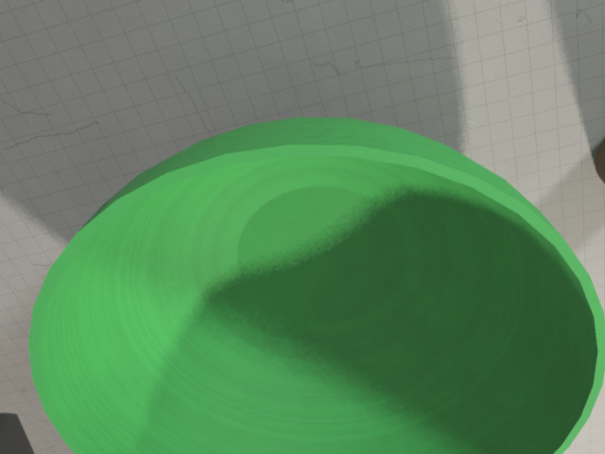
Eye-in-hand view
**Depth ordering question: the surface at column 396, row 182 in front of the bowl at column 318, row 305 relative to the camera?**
Yes.

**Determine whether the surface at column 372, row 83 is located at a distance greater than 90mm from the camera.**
Yes.

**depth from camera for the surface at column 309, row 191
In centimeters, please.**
23.1cm.

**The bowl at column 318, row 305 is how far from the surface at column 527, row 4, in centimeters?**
15.1cm.

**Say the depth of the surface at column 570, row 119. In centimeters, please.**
21.4cm.

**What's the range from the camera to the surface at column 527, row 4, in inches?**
7.6in.

